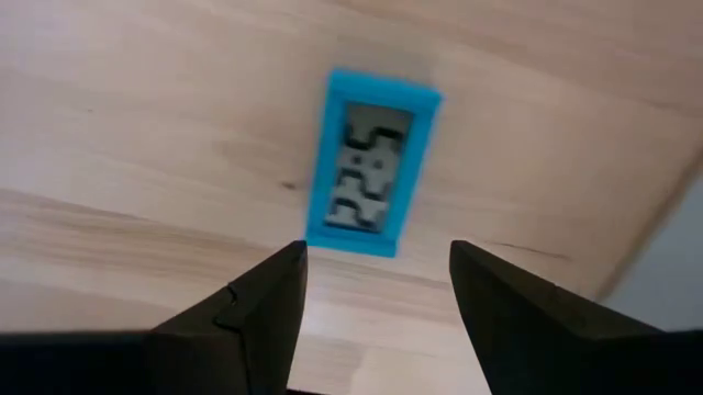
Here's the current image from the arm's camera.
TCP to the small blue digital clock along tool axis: 2 cm.
